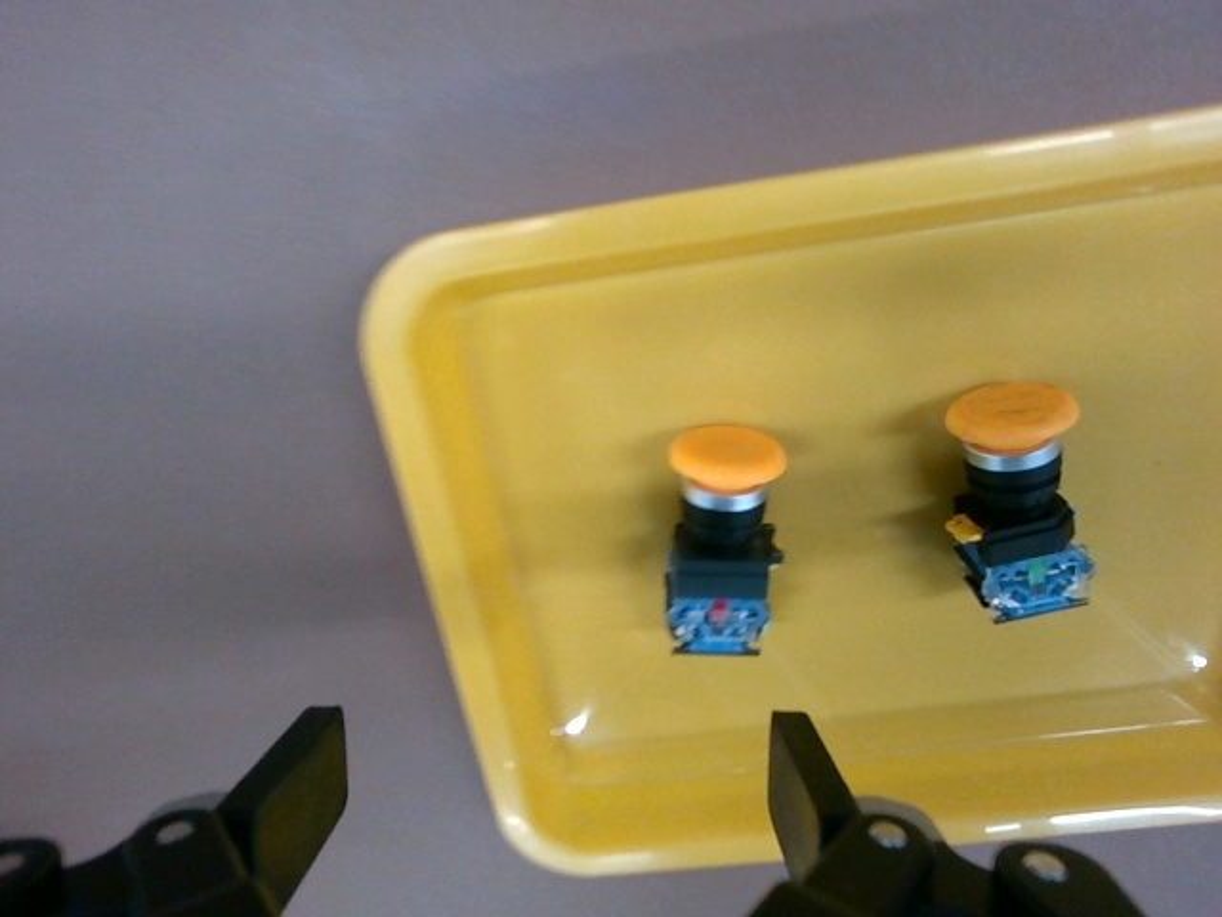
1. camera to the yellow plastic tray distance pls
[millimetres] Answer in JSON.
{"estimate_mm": 262}
